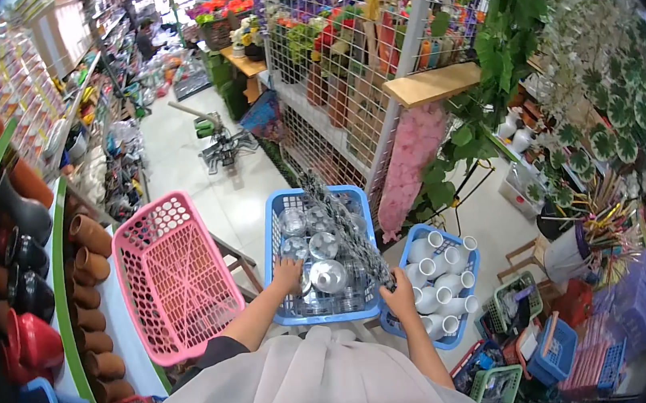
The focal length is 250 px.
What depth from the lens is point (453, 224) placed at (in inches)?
59.05

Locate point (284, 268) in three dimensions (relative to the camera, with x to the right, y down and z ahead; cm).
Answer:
(-10.5, 18.2, 64.2)

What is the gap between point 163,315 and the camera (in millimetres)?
577

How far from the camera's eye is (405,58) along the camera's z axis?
0.469 metres

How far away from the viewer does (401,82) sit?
0.499m

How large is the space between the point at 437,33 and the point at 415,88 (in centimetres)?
21.6

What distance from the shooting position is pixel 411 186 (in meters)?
0.774

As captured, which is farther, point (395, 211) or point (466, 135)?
point (395, 211)

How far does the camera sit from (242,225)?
1.635 metres

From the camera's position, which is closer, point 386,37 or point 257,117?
point 386,37

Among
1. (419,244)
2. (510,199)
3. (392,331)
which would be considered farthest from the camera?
(510,199)

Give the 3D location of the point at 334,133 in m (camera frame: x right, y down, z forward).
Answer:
(0.051, -0.289, 1.022)

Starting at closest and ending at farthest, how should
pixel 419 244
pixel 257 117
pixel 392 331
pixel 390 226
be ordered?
pixel 392 331
pixel 419 244
pixel 390 226
pixel 257 117

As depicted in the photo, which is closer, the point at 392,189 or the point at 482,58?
the point at 482,58

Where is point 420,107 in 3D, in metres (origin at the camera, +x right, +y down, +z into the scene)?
(0.261, -0.250, 0.583)

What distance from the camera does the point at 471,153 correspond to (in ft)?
2.310

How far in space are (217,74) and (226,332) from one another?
2.604 meters

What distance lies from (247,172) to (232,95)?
0.723m

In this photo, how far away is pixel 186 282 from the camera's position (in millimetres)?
644

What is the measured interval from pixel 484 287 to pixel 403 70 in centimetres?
159.9

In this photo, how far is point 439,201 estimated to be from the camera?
988mm

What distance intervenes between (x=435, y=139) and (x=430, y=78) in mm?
198

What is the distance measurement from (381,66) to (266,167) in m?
1.365
